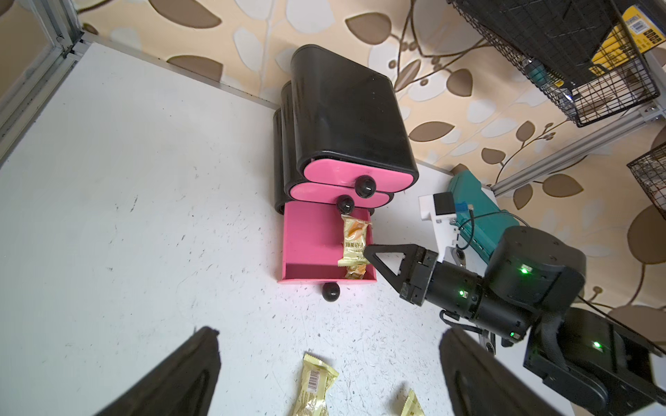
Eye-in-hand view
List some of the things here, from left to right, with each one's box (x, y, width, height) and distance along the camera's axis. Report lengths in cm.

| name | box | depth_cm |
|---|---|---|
| black pink drawer organizer | [274, 45, 144, 238] | 29.9 |
| gold snack packet | [292, 354, 47, 62] | 32.5 |
| gold snack packet | [338, 215, 33, 52] | 40.0 |
| gold snack packet | [345, 264, 21, 15] | 40.7 |

